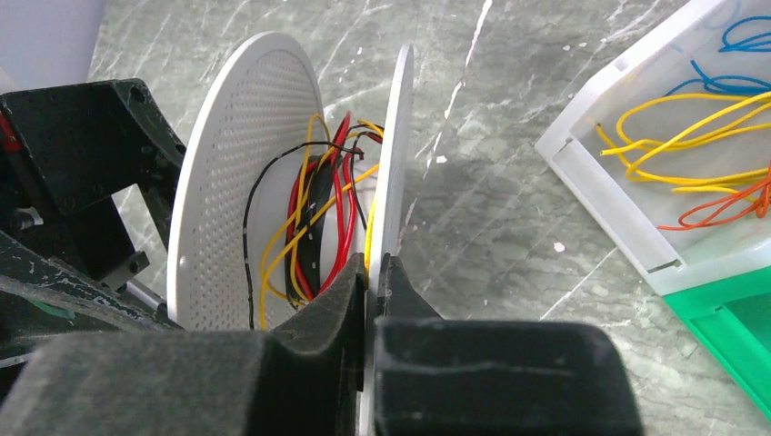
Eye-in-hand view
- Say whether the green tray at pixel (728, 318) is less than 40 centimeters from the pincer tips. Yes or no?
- Yes.
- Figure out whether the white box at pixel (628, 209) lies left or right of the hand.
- Right, judging by the image.
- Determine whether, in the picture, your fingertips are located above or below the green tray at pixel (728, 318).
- The fingertips appear above the green tray at pixel (728, 318) in the picture.
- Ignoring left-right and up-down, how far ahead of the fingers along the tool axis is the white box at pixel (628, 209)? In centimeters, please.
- Estimated 7.1 centimeters.
